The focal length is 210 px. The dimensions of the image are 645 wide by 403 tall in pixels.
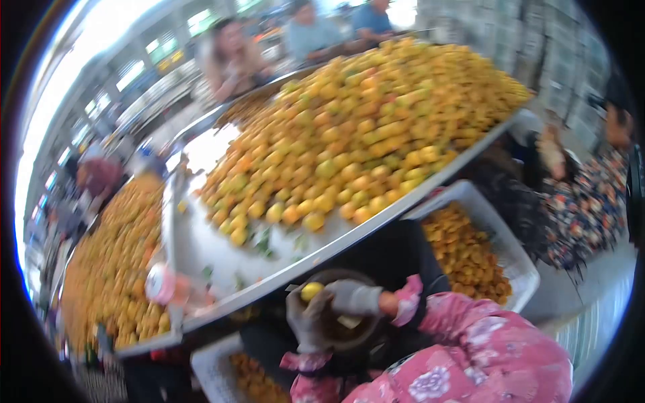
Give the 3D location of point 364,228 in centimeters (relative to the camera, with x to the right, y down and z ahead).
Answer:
(7.4, 6.5, 43.5)

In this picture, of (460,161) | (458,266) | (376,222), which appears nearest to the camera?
(376,222)

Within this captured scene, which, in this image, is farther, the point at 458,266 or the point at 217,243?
the point at 458,266

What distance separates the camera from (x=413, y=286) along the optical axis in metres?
0.329

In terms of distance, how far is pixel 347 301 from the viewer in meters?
0.321

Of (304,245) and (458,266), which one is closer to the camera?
(304,245)

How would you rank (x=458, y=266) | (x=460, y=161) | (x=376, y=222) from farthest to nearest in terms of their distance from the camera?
(x=458, y=266) > (x=460, y=161) > (x=376, y=222)

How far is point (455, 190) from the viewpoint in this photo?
653mm

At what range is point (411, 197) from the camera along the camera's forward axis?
17.51 inches

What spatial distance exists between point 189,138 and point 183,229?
64.5 cm

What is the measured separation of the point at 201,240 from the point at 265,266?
0.238 m

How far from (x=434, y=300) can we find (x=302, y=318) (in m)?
0.235

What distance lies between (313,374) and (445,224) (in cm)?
64.5

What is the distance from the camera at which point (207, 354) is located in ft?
1.586

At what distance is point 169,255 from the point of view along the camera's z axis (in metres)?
0.451

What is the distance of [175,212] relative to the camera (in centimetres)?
55.7

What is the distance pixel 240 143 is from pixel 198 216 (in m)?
0.284

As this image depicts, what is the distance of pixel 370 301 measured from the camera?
1.012 ft

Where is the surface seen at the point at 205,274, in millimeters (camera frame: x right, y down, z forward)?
(-338, 207, 461)

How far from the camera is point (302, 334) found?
1.039 ft

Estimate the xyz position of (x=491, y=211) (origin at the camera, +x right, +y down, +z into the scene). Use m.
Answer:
(0.619, 0.049, 0.604)

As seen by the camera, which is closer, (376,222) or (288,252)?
(376,222)

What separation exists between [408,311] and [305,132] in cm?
52.8
